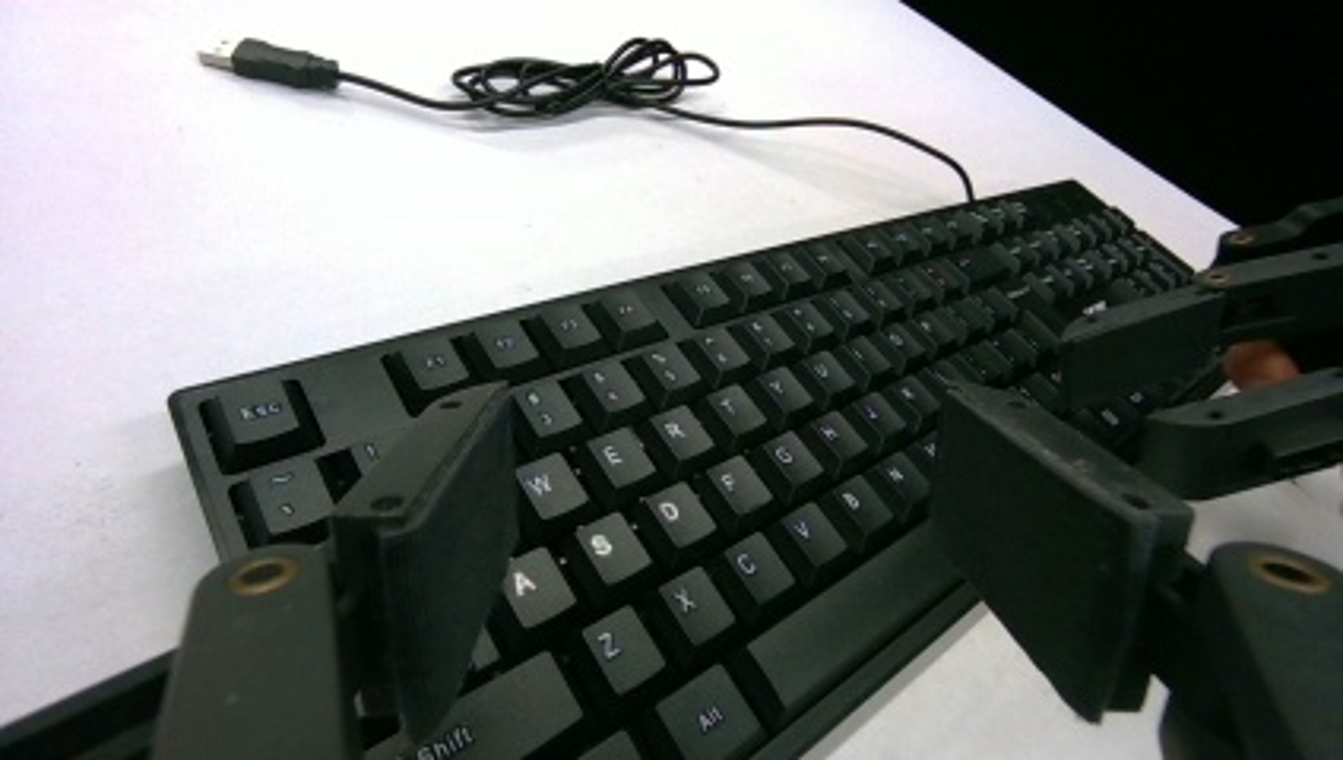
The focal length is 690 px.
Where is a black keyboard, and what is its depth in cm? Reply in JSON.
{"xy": [733, 584], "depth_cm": 15.4}
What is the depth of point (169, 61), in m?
0.246
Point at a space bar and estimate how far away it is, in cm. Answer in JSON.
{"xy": [828, 638], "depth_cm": 15.2}
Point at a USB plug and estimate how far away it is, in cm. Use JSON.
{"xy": [254, 58], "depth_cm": 25.0}
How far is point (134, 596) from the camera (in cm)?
13.3
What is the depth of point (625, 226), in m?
0.261
